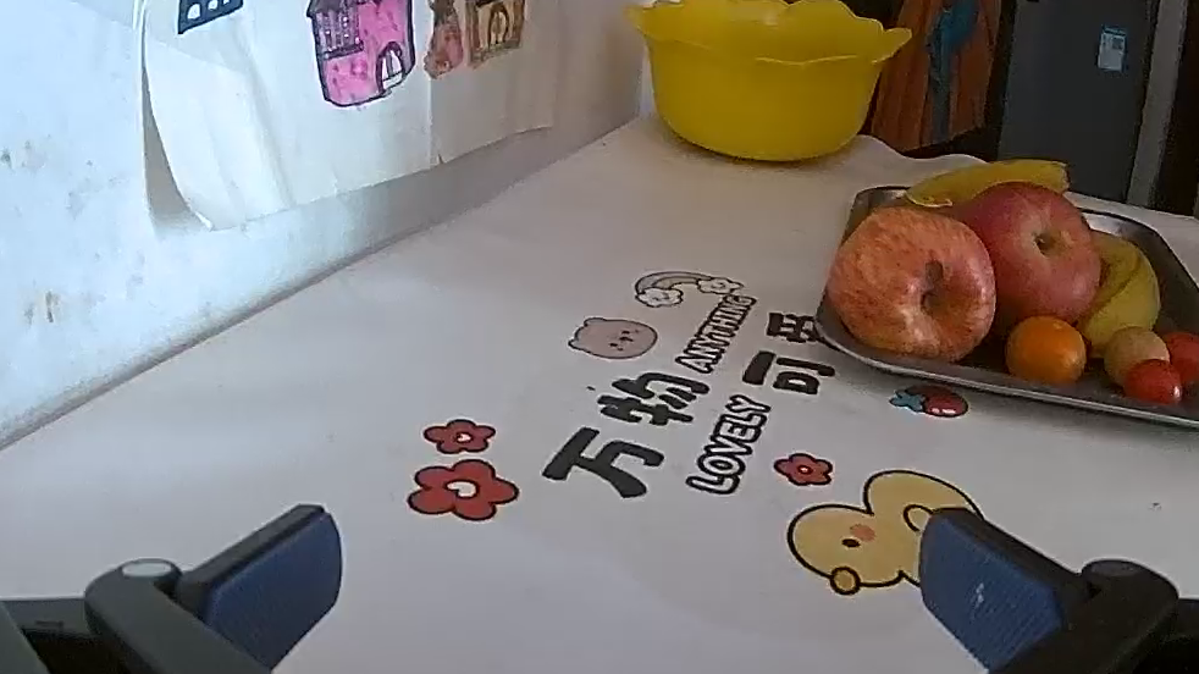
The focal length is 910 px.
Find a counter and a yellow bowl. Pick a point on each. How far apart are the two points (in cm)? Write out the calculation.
Counter: pixel (380, 377), depth ≈ 30.2 cm
Yellow bowl: pixel (764, 72), depth ≈ 59.2 cm
Difference across the image ≈ 24.9 cm
Depth difference = 59.2 - 30.2 = 29.0 cm
Distance = √(difference across the image² + depth difference²) = √(24.9² + 29.0²) = 38.2 cm
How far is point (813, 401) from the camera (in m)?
0.315
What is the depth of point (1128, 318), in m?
0.359
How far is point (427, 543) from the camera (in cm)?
22.1
